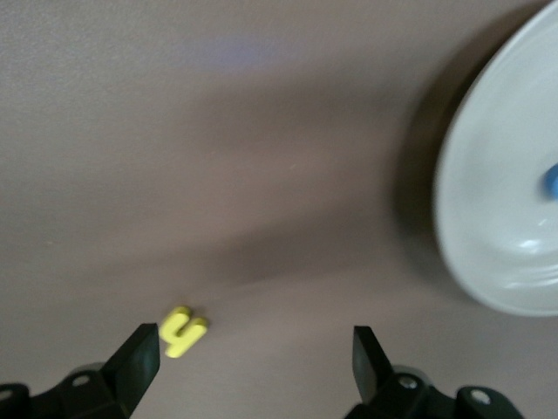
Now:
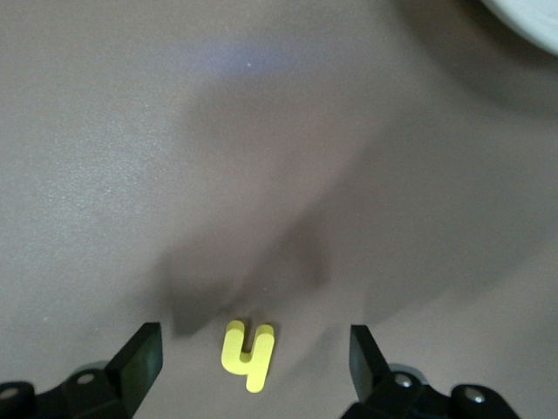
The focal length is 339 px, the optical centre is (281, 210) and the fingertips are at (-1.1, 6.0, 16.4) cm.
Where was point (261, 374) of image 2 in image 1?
[185, 346]
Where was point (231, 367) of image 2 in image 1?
[167, 336]
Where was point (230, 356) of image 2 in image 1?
[168, 330]
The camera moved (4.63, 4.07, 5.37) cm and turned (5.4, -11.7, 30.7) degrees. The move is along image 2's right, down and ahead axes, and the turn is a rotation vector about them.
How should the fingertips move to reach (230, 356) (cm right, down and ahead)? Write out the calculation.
Same point in image 1: (168, 330)
Lens distortion: small
With the camera's turn undone = (168, 330) rotated by (-5.4, 11.7, -30.7) degrees = (320, 386)
Parallax in x = 320 − 230 = 90 px
Pixels from centre = 320 − 281 = 39 px
Depth = (focal length × move right − pixels from centre × move ahead) ÷ parallax = (339 × 4.63 − 39 × 5.37) ÷ 90 = (1569.57 − 209.43) ÷ 90 = 1360.14 ÷ 90 = 15.1 cm
Right of the camera = (x − centre x) × depth ÷ focal length = (230 − 281) × 15.1 ÷ 339 = -2.3 cm
Down from the camera = (y − centre y) × depth ÷ focal length = (356 − 210) × 15.1 ÷ 339 = 6.5 cm
From the fingertips = (right, down, depth) − fingertips = (-2.3, 6.5, 15.1) − (-1.1, 6.0, 16.4) = (-1.2, 0.5, -1.3) cm
Between the fingers? yes
